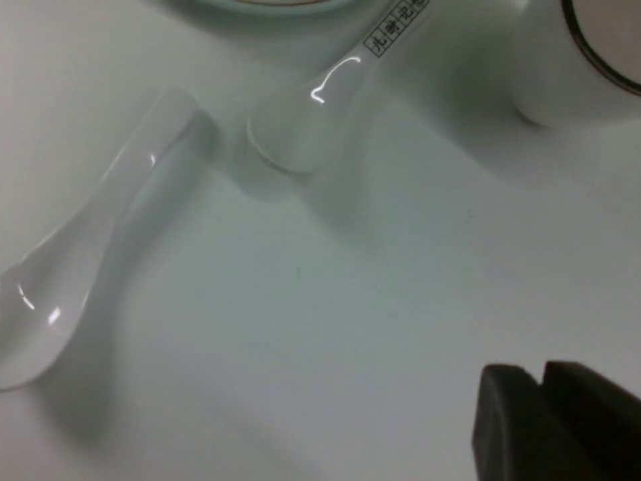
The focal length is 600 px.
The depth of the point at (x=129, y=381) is 25.6 cm.
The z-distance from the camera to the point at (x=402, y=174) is 29.6 cm.
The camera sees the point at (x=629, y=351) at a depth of 30.1 cm.
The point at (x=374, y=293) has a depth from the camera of 28.3 cm.
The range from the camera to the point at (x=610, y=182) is 31.6 cm.
